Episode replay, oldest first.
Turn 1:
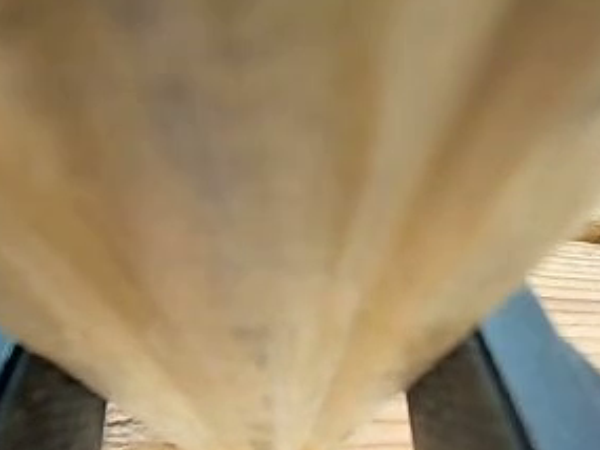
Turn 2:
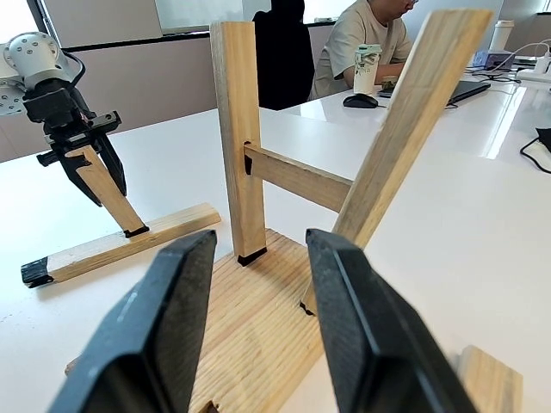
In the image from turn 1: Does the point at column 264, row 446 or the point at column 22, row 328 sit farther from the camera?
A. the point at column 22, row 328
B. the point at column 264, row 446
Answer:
B.
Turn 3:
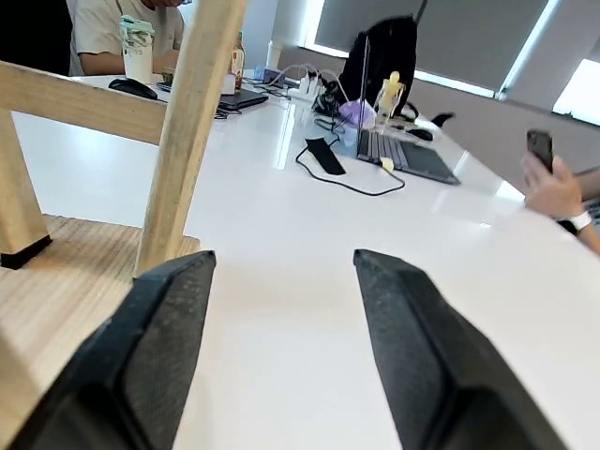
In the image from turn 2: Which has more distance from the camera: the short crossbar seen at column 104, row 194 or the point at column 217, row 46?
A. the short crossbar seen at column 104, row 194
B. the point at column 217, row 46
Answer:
A.
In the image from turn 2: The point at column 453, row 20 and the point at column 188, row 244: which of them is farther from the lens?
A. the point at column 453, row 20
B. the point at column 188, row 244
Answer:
A.
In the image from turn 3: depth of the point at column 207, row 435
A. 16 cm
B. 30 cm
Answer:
A.
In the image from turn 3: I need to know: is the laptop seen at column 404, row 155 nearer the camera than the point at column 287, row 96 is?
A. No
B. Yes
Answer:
B.
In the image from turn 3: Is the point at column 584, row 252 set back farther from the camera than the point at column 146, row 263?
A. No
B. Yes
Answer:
B.
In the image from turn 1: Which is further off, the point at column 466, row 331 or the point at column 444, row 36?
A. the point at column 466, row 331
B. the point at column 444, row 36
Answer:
A.
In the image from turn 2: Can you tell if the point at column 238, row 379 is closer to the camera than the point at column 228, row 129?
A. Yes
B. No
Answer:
A.
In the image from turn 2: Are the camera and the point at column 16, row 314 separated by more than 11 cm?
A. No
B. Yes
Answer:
B.
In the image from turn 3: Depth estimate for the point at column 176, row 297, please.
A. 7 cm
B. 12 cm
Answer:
A.
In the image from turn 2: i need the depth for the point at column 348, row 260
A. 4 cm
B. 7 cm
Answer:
B.
